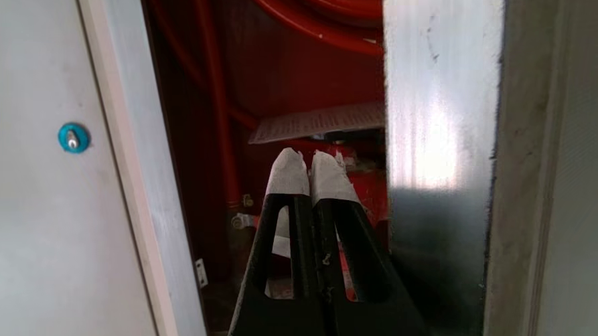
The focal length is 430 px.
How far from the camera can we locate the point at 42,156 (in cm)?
70.3

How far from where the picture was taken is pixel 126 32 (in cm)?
43.9

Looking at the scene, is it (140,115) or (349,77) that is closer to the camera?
(140,115)

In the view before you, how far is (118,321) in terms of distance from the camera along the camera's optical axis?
81.2 centimetres

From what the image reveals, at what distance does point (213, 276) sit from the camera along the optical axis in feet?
2.083

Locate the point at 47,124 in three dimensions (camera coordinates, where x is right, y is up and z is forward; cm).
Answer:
(-41.3, 7.1, 68.7)

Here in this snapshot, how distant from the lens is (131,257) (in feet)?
2.525

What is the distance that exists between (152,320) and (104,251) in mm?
169

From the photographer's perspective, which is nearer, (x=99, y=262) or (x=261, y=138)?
(x=261, y=138)

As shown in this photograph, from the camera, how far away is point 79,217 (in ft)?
2.429

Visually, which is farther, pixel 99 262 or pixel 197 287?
pixel 99 262

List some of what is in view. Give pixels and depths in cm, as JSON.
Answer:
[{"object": "card", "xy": [319, 124], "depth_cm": 54.8}]

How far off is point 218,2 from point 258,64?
0.324ft

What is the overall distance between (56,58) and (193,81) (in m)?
0.258

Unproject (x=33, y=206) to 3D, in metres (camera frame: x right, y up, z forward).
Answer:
(-0.468, -0.068, 0.730)

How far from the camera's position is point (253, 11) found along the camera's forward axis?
0.602 metres

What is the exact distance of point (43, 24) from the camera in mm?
637

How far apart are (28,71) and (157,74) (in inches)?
13.50
